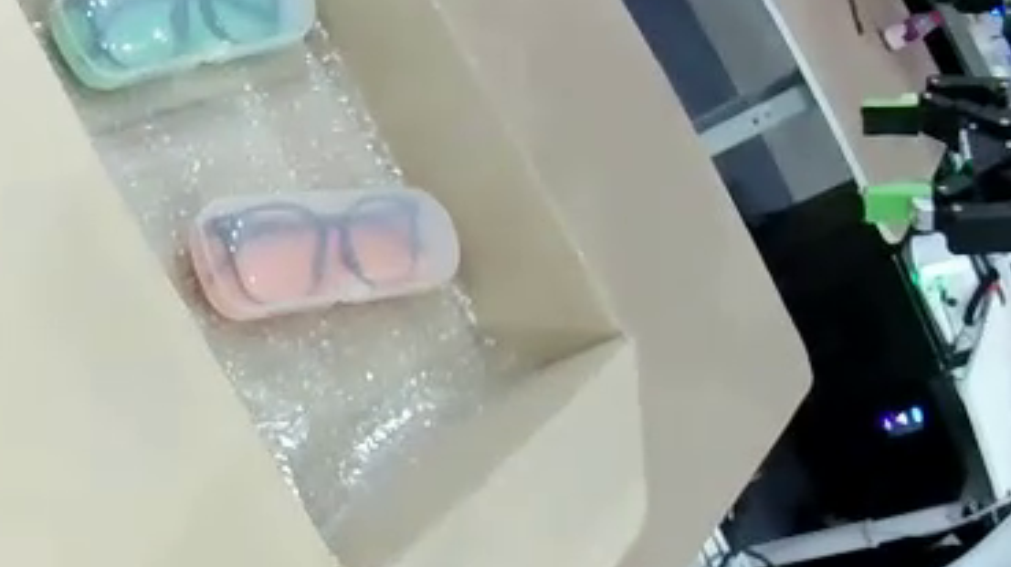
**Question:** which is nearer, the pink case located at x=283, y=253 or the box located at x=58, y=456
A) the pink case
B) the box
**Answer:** B

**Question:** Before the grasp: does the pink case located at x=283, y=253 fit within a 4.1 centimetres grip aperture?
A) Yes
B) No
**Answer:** B

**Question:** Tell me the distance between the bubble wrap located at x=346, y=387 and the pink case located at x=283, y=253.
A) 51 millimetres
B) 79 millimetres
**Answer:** B

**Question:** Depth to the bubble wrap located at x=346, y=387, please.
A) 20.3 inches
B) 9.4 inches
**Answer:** A

